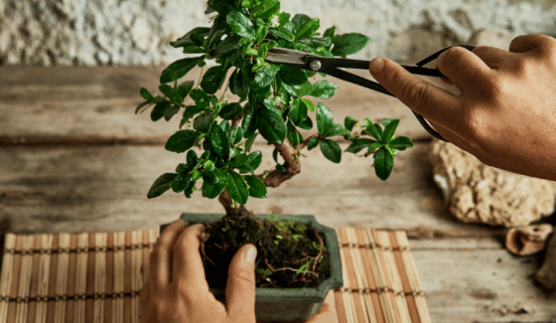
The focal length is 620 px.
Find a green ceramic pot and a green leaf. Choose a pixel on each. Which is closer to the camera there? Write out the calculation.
Green ceramic pot: pixel (289, 295), depth ≈ 54.1 cm
Green leaf: pixel (179, 69), depth ≈ 46.2 cm
Compare the depths: 46.2 < 54.1
Closer to the camera: green leaf
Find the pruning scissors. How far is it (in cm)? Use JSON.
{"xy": [357, 65], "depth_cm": 45.2}
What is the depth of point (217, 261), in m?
0.564
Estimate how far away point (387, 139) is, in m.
0.496
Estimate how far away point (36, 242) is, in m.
0.645
